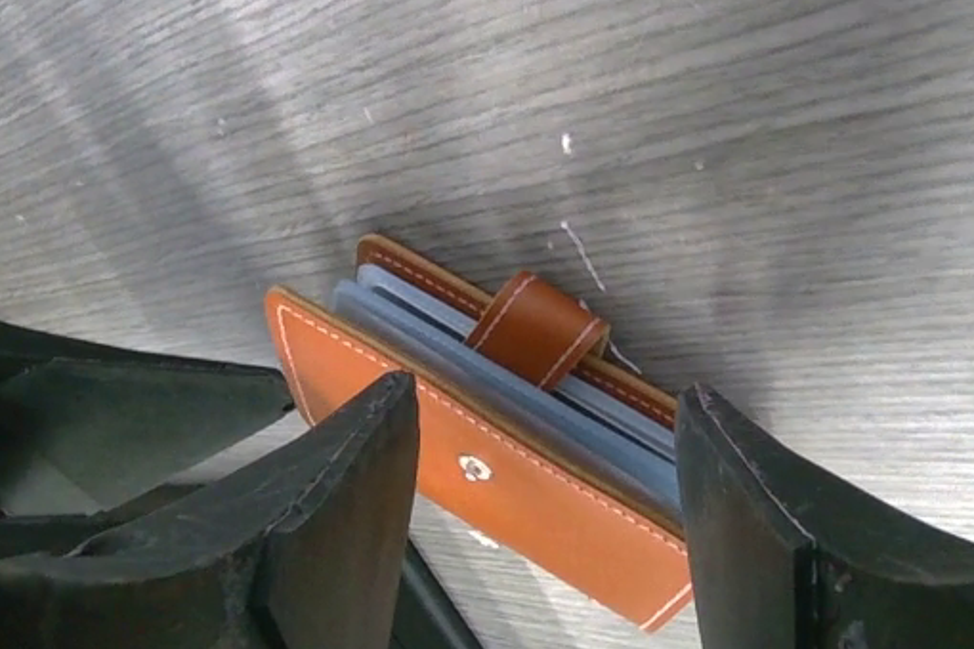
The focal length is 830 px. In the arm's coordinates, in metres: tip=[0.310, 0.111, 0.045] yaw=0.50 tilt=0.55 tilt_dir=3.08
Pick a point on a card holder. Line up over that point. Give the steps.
Card holder: pixel (493, 478)
Going straight down, the gripper lands at: (621, 302)
Error right in the image ≈ -0.015 m
Error up in the image ≈ -0.031 m
Image right, in the arm's axes = (cos(yaw), sin(yaw)) = (cos(0.50), sin(0.50)) = (0.878, 0.479)
Image up, in the arm's axes = (-sin(yaw), cos(yaw)) = (-0.479, 0.878)
Move = error right · image right + error up · image up = -0.015 · (0.878, 0.479) + (-0.031) · (-0.479, 0.878) = (0.002, -0.034) m
Target = tip + move = (0.310, 0.111) + (0.002, -0.034) = (0.312, 0.077) m
Length of the move = √(0.002² + (-0.034)²) = 0.034 m
Lined up before moving (within 0.02 m)? 0.034 ≥ 0.02, so no
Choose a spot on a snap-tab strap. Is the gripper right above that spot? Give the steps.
Snap-tab strap: pixel (537, 331)
Going straight down, the gripper lands at: (621, 302)
Error right in the image ≈ -0.014 m
Error up in the image ≈ -0.005 m
Image right, in the arm's axes = (cos(yaw), sin(yaw)) = (cos(0.50), sin(0.50)) = (0.878, 0.479)
Image up, in the arm's axes = (-sin(yaw), cos(yaw)) = (-0.479, 0.878)
Move = error right · image right + error up · image up = -0.014 · (0.878, 0.479) + (-0.005) · (-0.479, 0.878) = (-0.010, -0.011) m
Target = tip + move = (0.310, 0.111) + (-0.010, -0.011) = (0.300, 0.100) m
Length of the move = √((-0.010)² + (-0.011)²) = 0.015 m
Lined up (within 0.02 m)? 0.015 < 0.02, so yes
